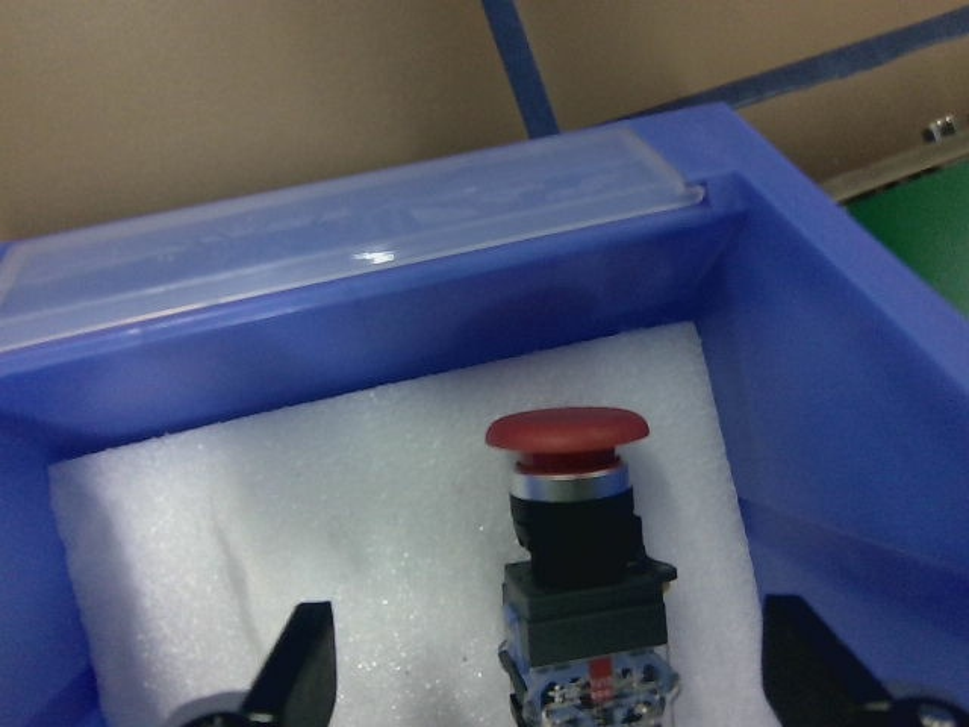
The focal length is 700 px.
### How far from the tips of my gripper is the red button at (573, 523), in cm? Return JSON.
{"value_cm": 2.3}

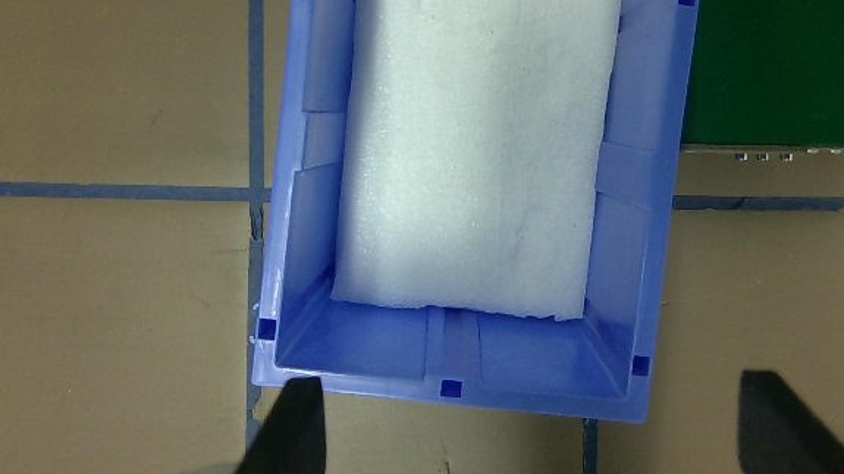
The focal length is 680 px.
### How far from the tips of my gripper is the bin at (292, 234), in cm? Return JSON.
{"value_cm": 21.5}

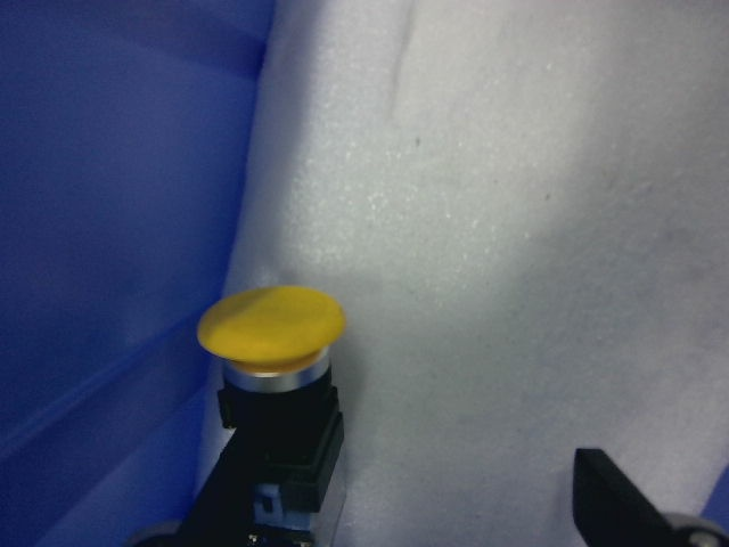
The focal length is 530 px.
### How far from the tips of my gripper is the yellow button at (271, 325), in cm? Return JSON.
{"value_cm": 6.3}

